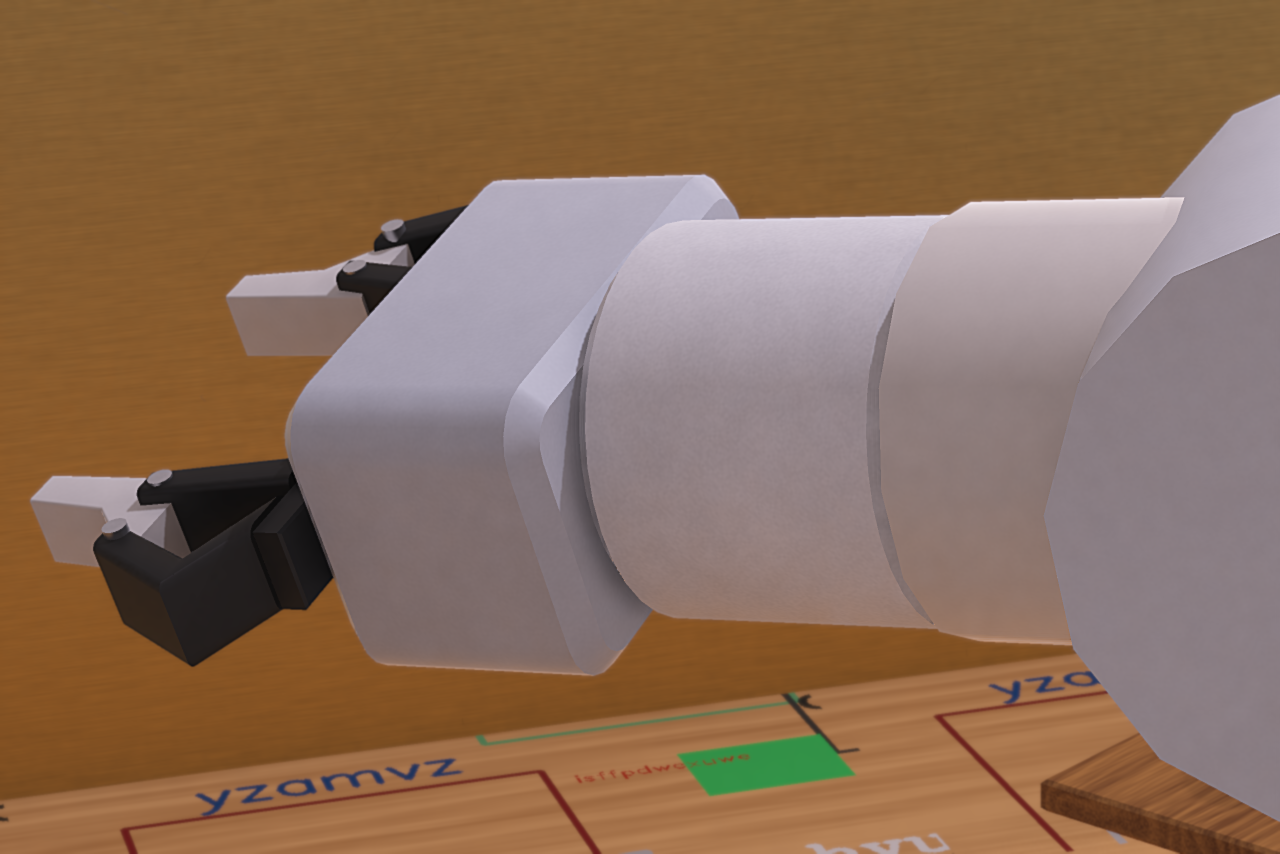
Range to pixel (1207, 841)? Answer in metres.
0.828 metres
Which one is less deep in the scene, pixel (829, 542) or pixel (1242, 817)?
pixel (829, 542)
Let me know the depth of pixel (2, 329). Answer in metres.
1.075 metres
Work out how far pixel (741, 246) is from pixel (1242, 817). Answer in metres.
0.281 metres
